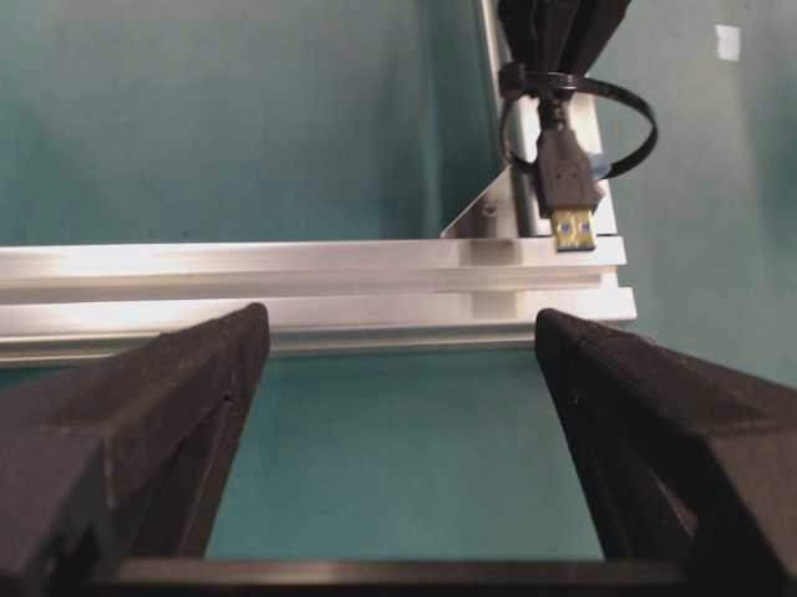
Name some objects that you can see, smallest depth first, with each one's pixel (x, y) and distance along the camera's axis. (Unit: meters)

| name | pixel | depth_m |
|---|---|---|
| black cable tie | [516, 81] | 0.209 |
| black USB connector | [568, 194] | 0.230 |
| silver aluminum rail | [59, 305] | 0.231 |
| silver metal bracket | [508, 207] | 0.271 |

